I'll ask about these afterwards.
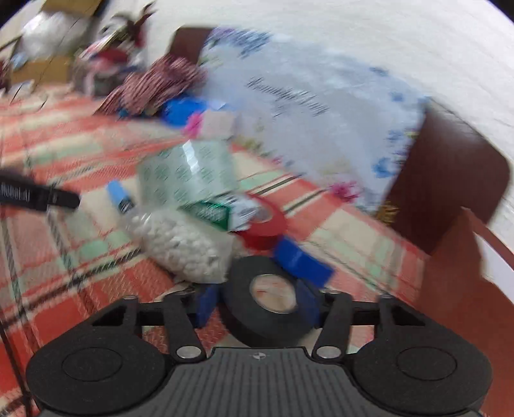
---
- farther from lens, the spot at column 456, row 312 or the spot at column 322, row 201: the spot at column 322, row 201
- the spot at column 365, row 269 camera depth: 0.251 m
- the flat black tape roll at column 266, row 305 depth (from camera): 0.155 m
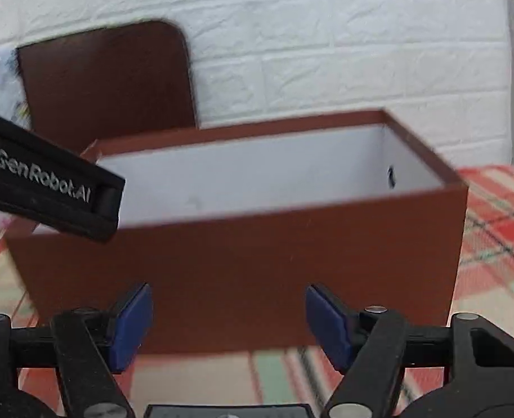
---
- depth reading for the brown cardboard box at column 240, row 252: 0.249 m
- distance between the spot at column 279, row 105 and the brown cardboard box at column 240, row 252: 0.332 m
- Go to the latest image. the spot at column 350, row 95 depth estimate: 0.544 m
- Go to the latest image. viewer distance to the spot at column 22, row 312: 0.322 m
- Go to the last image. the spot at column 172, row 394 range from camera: 0.235 m
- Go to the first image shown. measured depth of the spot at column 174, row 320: 0.072 m
